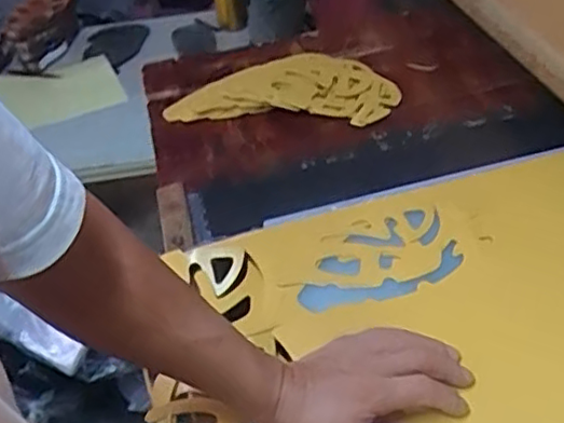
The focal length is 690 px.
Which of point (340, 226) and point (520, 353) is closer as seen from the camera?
point (520, 353)

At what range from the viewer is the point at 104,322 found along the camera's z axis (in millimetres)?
477

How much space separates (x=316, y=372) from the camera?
1.816 ft

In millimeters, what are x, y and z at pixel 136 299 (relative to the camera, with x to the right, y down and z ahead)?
(-99, 60, 474)

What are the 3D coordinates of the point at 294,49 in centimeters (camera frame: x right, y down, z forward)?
(2.2, -27.3, 115.2)

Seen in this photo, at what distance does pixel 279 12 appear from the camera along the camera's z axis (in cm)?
127.8

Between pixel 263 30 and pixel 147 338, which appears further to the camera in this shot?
pixel 263 30

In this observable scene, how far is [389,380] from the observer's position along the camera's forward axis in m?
0.53

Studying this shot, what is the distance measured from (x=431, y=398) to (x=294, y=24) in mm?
942

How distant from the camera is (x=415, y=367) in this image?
1.796 ft

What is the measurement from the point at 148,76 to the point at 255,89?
20.8cm

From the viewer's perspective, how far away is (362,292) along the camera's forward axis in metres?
0.67

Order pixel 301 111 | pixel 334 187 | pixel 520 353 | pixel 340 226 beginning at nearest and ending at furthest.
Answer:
pixel 520 353 < pixel 340 226 < pixel 334 187 < pixel 301 111

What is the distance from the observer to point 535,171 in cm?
76.1

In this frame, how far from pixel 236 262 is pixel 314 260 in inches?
3.38

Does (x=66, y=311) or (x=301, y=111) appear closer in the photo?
(x=66, y=311)

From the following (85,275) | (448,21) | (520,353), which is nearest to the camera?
(85,275)

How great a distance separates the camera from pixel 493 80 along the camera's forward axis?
3.159ft

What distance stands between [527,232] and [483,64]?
0.37 metres

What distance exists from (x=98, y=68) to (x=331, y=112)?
653 millimetres

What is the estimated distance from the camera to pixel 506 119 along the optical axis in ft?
3.03

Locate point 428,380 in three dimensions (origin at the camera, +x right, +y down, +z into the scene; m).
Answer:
(0.115, 0.133, 0.535)

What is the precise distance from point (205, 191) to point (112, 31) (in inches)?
33.60
